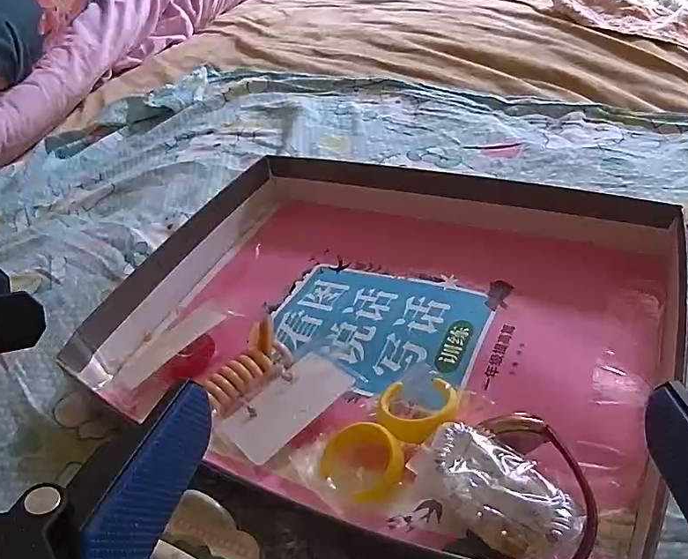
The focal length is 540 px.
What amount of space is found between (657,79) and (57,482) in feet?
2.077

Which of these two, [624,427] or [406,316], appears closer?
[624,427]

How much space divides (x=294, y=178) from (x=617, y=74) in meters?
0.380

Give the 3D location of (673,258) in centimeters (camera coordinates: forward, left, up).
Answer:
(26.7, -18.6, 0.9)

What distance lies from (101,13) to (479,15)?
62.8cm

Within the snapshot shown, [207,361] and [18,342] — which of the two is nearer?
[18,342]

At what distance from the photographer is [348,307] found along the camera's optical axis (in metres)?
0.317

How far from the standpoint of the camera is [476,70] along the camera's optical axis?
579 millimetres

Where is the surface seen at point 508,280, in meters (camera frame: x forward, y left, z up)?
(0.310, -0.097, -0.001)

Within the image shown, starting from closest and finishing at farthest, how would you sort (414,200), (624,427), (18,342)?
(18,342)
(624,427)
(414,200)

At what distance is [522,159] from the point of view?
0.413 m

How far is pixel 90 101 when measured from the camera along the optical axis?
80.6cm

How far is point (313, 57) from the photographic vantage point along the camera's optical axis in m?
0.723

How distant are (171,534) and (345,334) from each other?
0.147m

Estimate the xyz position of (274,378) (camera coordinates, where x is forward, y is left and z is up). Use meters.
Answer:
(0.276, 0.037, -0.051)

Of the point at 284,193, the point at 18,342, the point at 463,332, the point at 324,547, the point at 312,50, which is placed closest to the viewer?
the point at 18,342

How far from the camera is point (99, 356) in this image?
30.7 centimetres

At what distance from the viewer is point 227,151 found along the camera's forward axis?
0.531 meters

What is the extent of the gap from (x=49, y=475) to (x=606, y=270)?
34.8 centimetres

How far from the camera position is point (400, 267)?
33.7cm

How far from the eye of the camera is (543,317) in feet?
0.922

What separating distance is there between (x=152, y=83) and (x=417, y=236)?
25.18 inches

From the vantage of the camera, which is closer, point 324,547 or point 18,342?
point 18,342
